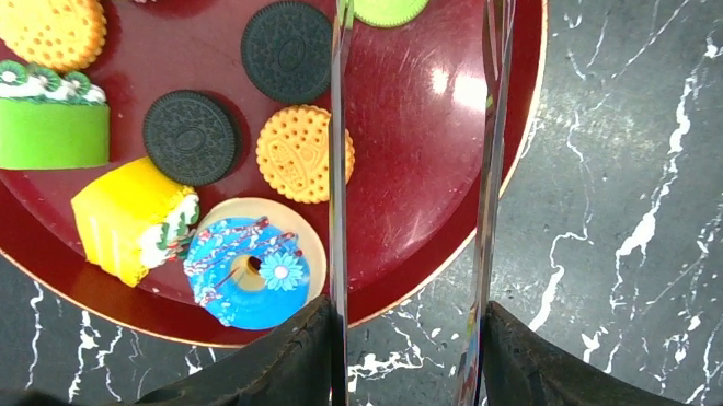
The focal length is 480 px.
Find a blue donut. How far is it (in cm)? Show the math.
Location: (260, 309)
Edge pixels: (185, 274), (309, 274)
Apparent span = 309 - 185 = 124 px
Actual span ~ 6.1 cm
Depth = focal length * actual span / apparent span = 480 * 6.1 / 124 = 23.6 cm
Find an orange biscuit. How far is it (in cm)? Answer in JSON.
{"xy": [46, 18], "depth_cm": 21.1}
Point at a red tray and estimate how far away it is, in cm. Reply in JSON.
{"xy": [414, 78], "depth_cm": 23.2}
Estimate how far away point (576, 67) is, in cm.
23.5
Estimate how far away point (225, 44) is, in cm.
22.7
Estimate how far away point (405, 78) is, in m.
0.23
